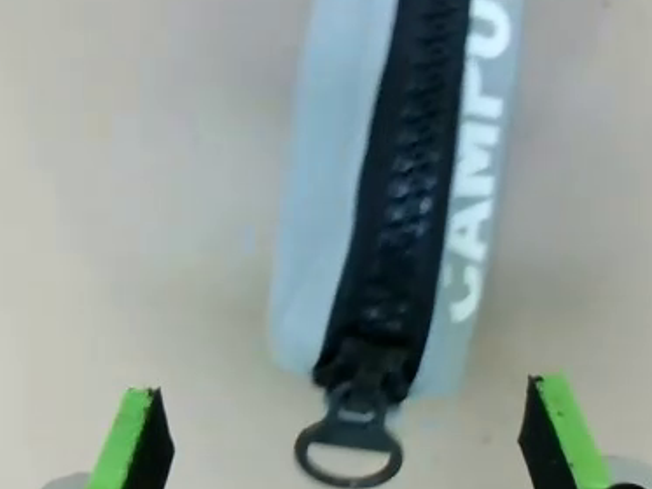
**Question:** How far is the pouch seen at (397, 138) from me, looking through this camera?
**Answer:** 18.4 cm

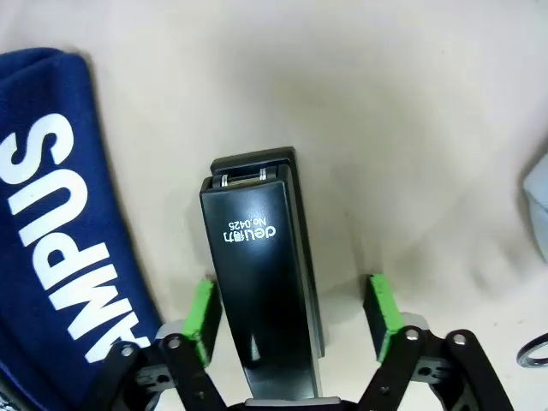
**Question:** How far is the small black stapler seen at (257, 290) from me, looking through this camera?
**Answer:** 10.6 cm

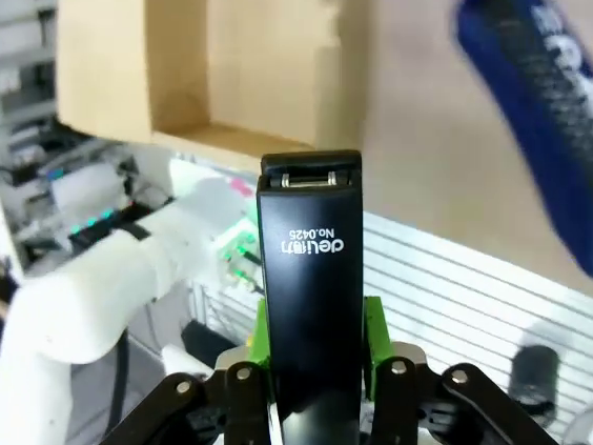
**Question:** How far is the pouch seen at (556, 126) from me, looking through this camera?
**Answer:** 18.2 cm

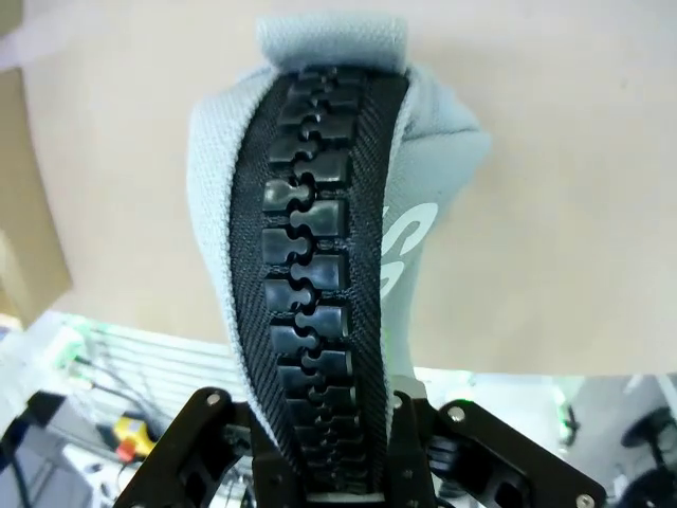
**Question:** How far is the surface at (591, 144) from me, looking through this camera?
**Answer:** 21.3 cm

